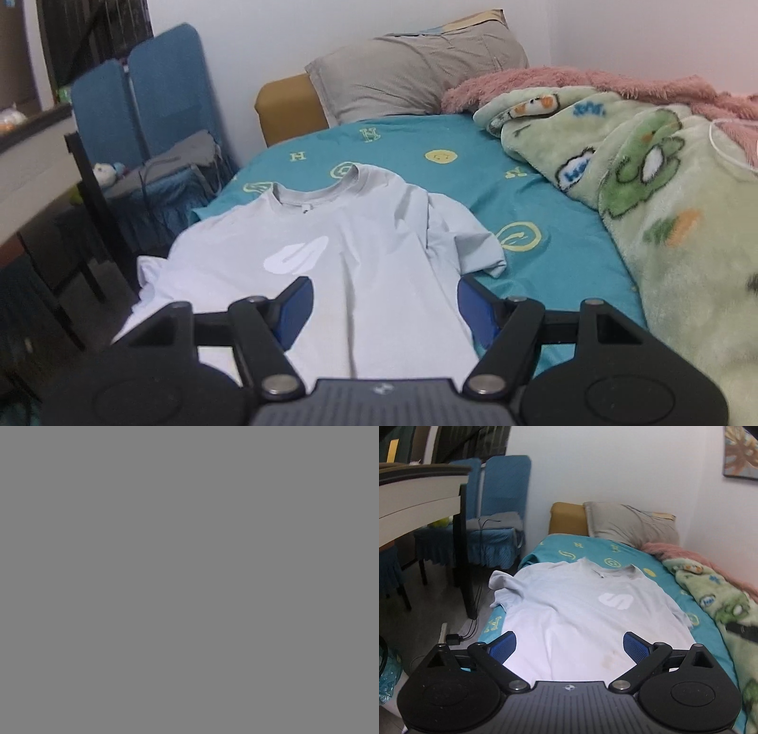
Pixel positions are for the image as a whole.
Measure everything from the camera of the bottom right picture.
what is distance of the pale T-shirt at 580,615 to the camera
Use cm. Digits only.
40.0
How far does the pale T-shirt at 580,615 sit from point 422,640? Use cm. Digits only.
88.5
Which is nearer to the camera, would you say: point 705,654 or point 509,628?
point 705,654
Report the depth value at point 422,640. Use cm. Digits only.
67.0
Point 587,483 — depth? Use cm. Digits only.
111.2
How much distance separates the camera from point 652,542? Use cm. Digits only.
106.2
